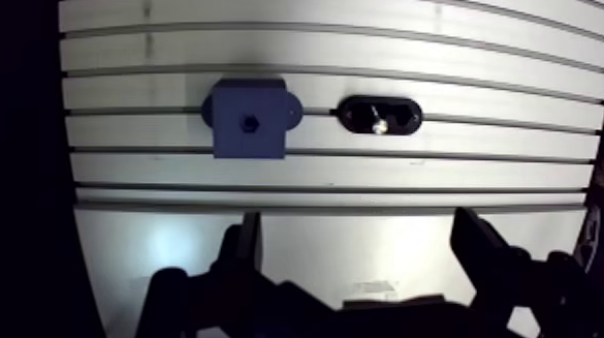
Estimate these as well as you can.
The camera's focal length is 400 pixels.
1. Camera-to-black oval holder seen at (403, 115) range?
44.7 cm
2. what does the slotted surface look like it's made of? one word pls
Metal
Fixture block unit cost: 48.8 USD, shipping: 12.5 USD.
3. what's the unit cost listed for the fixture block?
The fixture block's unit cost is 48.8 USD.
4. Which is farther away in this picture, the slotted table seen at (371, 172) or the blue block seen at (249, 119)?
the slotted table
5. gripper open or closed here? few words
Open, fingers spread apart
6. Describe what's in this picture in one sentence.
A wrist camera view looks down on a pale slotted table holding a blue block with a hole in it and a black oval holder with a small shiny metal piece, with dark gripper fingers at the bottom edge.
